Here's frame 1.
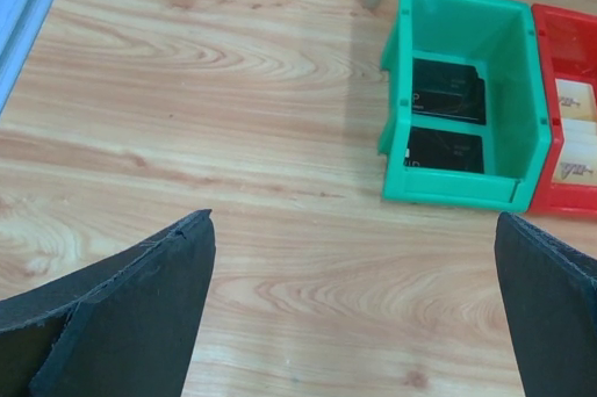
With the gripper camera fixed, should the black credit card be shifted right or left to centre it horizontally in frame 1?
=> left
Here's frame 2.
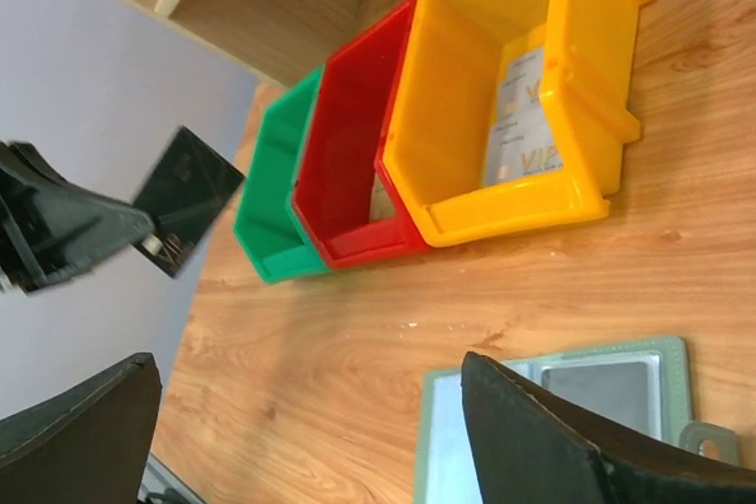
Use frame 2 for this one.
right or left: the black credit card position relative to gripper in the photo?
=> left
